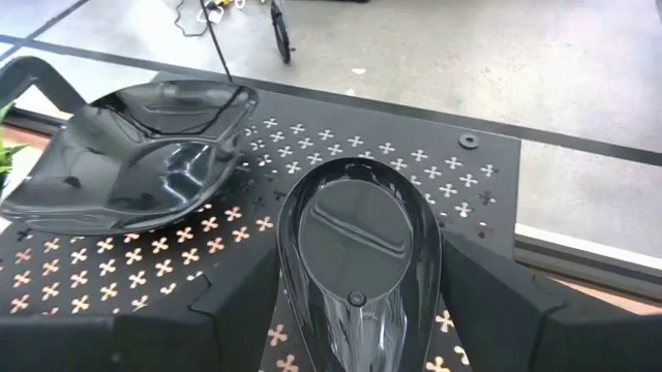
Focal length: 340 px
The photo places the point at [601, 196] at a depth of 122.5 cm.
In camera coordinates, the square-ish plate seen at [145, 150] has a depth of 15.8 cm.
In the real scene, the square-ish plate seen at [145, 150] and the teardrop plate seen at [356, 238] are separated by 11.5 cm, point to point.
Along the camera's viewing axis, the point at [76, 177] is 14.3 cm out.
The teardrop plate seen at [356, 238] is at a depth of 10.2 cm.
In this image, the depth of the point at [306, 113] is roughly 18.4 cm.
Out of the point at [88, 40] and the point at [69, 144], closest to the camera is the point at [69, 144].
